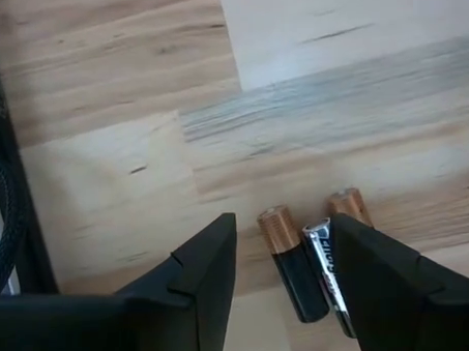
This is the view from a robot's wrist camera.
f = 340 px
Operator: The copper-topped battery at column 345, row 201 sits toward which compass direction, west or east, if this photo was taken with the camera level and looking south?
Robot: west
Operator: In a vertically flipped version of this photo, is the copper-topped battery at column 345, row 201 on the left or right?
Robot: right
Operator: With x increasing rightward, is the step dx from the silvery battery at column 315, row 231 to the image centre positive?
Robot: no
